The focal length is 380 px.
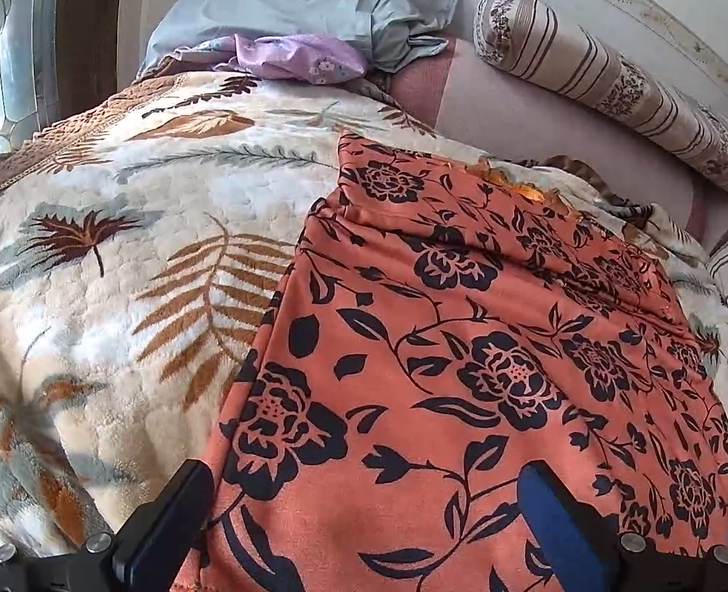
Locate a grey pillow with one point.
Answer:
[316, 4]

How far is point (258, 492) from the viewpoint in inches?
5.43

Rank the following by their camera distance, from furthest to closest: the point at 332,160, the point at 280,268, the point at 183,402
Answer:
the point at 332,160 → the point at 280,268 → the point at 183,402

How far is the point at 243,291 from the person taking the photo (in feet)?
0.729

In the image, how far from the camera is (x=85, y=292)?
7.64 inches

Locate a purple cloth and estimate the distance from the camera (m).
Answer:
(297, 57), 0.522 m

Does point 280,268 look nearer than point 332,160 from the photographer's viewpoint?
Yes

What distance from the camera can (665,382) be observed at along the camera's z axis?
0.268 meters

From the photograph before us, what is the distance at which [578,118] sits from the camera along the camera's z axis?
586mm

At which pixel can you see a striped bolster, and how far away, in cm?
(620,90), 47.5 cm

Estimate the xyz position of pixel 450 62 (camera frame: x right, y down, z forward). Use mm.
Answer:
(157, -447, 596)

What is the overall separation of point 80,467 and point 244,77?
65.2 centimetres

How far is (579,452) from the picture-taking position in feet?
0.567

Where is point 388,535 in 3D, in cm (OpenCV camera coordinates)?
(1.1, 10.1, 13.6)

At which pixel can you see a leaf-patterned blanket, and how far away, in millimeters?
[59, 303], 182 millimeters

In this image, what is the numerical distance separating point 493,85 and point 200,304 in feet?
2.141

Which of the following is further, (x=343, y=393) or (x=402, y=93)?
(x=402, y=93)

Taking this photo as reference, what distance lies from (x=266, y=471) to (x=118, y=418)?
0.241 feet

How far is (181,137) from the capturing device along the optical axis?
40.5 centimetres

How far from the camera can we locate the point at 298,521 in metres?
0.134

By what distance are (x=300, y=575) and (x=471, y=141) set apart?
69.4 cm
